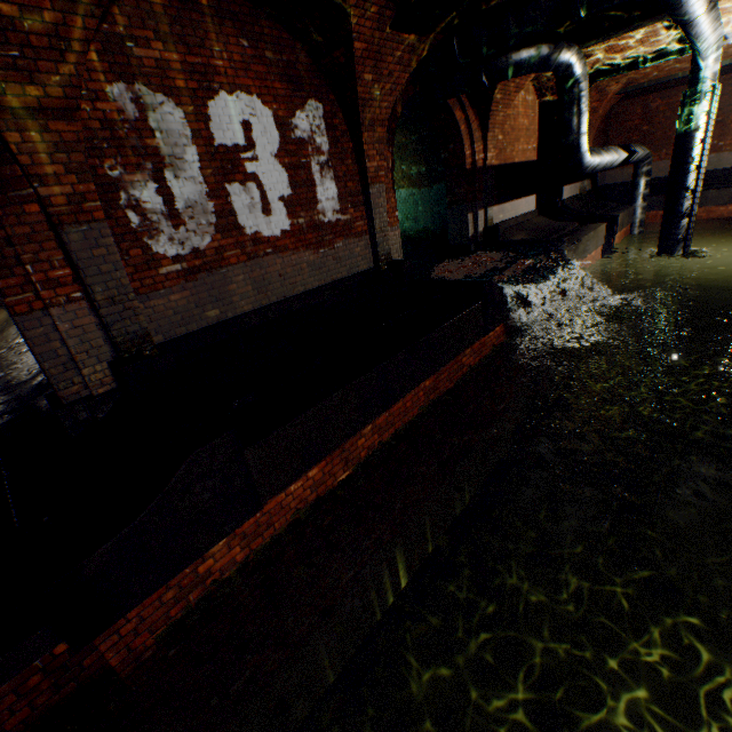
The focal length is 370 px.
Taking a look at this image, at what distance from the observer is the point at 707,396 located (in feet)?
35.8

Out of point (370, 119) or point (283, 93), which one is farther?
point (370, 119)

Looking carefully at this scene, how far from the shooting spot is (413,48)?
6.23 m

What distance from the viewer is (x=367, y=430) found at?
4992 mm

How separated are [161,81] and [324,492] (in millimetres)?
5431

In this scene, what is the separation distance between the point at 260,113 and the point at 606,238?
502 inches

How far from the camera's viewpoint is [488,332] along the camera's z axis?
7098 mm

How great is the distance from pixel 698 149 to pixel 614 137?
10.8m

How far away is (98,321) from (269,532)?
323cm

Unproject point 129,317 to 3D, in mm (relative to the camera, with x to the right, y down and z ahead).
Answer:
(-2899, -597, 4492)

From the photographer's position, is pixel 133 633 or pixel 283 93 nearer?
pixel 133 633

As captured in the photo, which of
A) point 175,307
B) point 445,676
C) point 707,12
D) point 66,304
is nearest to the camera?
point 66,304

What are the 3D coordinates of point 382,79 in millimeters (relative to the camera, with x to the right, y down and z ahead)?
(284, -4908, 6270)

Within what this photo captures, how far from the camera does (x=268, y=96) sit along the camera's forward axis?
18.0ft

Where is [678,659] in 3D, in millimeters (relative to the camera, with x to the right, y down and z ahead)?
(4958, 4650, 5801)

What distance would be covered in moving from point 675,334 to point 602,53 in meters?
11.0

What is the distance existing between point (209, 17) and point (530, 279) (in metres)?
7.96

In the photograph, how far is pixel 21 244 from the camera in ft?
12.3

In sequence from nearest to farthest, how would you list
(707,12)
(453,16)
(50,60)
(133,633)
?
1. (133,633)
2. (50,60)
3. (453,16)
4. (707,12)

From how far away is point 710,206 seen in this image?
1638 centimetres

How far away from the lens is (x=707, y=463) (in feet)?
30.0

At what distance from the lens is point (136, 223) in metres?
4.54

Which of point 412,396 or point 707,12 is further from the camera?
point 707,12
